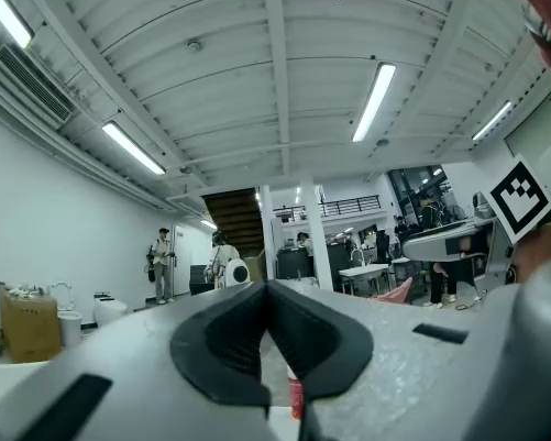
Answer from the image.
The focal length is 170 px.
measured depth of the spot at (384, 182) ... 541.1 centimeters
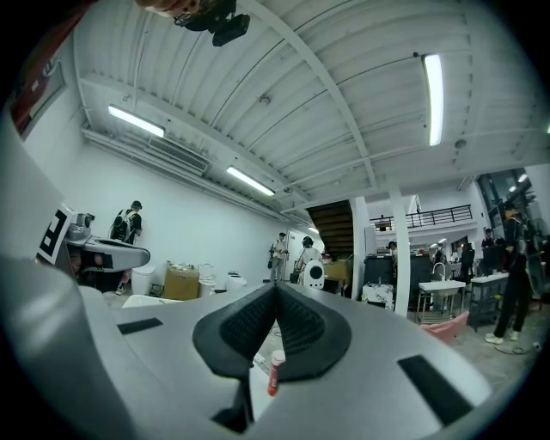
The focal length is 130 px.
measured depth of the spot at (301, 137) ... 182.5 centimeters
